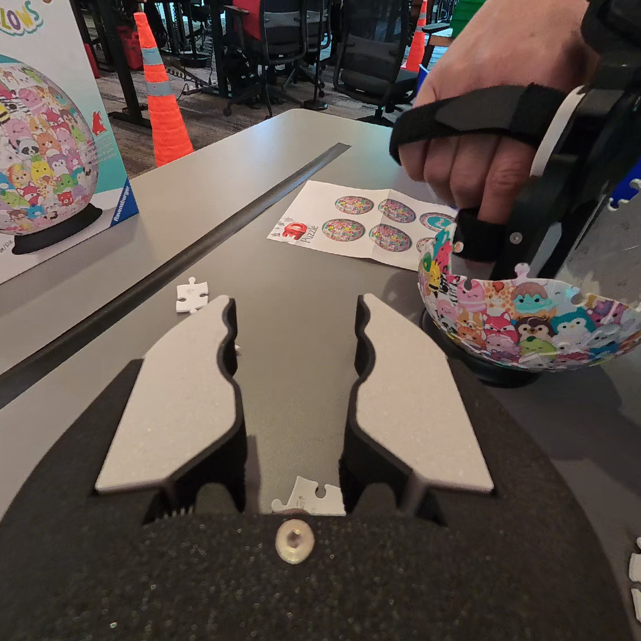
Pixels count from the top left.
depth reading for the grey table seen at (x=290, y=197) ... 15.1 in
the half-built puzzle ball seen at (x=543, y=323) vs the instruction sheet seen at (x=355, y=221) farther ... the instruction sheet
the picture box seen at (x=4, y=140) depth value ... 8.2 in
